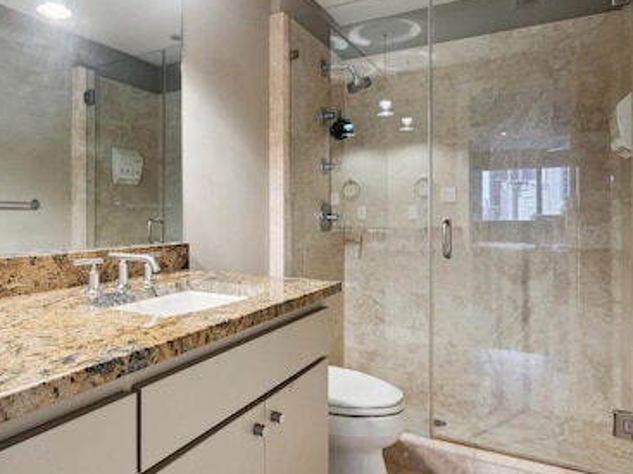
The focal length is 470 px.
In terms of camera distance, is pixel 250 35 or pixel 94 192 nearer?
pixel 94 192

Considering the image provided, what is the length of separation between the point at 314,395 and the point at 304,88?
5.95 ft

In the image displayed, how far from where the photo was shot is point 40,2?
1.36 m

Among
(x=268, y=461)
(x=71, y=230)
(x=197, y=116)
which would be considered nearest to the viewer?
(x=268, y=461)

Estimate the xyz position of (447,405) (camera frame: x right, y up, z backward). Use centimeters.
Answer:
(70, -93, -277)

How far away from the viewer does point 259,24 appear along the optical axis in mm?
2377

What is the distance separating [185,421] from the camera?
913 mm

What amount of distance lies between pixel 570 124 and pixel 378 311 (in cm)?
153

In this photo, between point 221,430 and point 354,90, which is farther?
point 354,90

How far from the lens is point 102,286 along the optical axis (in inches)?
56.6

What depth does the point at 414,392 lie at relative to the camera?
2.92m

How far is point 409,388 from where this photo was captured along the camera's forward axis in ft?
9.76

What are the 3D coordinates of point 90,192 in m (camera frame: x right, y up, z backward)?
(-0.78, 0.15, -1.53)

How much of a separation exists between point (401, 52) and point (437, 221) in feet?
3.53

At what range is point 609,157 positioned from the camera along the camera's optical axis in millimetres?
2527

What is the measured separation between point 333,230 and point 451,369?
1.09 metres

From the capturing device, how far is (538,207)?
282 centimetres

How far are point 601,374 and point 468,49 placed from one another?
1908 mm

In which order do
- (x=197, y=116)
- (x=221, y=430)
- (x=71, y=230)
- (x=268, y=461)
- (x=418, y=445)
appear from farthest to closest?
(x=418, y=445), (x=197, y=116), (x=71, y=230), (x=268, y=461), (x=221, y=430)

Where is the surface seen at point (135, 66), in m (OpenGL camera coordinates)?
(-0.70, 0.66, -1.73)

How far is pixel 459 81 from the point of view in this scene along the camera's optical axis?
296cm

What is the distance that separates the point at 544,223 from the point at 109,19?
2439 mm

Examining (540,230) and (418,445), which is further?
(540,230)
